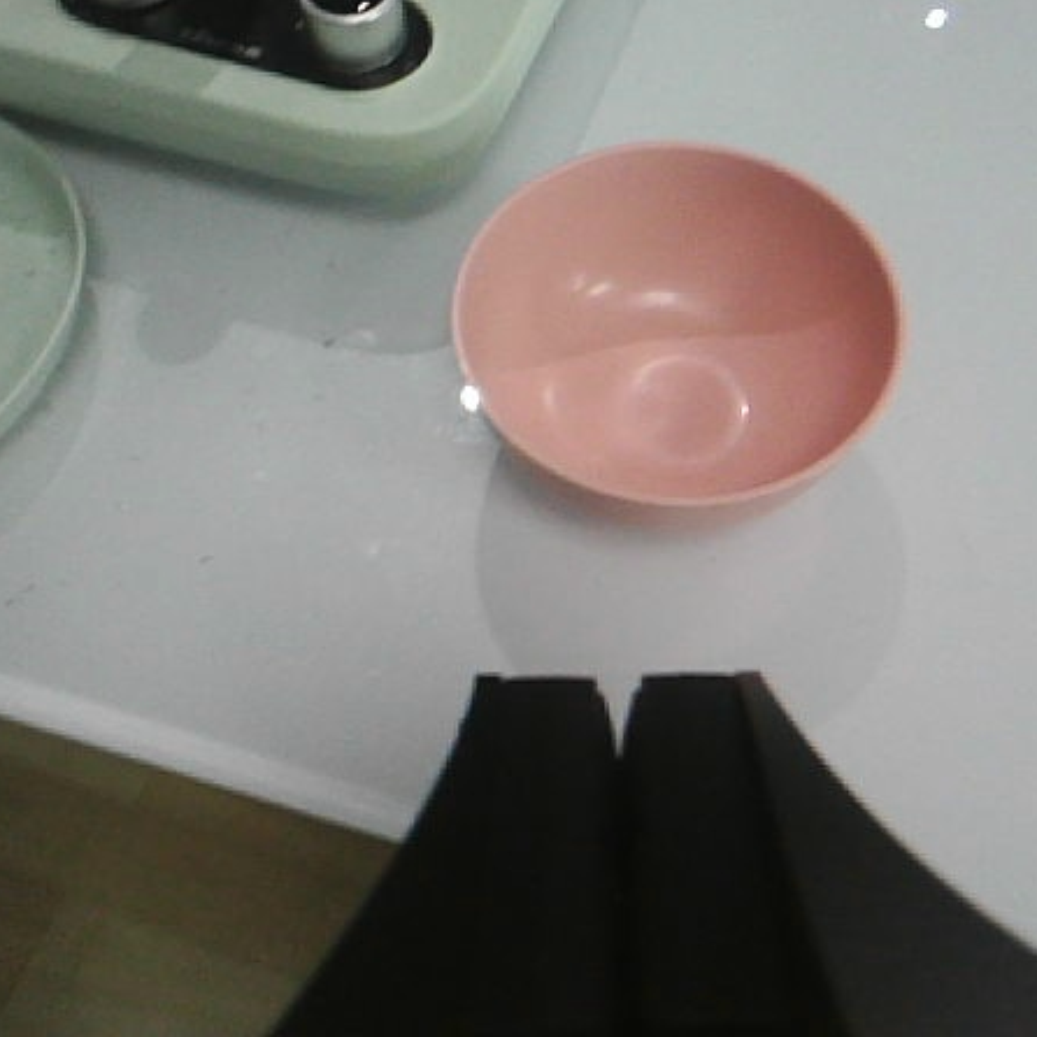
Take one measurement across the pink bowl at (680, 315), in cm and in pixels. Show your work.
True size ≈ 13.6 cm
Edges: (454, 324), (900, 324)
Size in pixels = 900 - 454 = 446 px
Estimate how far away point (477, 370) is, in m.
0.326
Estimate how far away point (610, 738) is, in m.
0.103
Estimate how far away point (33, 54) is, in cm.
38.7
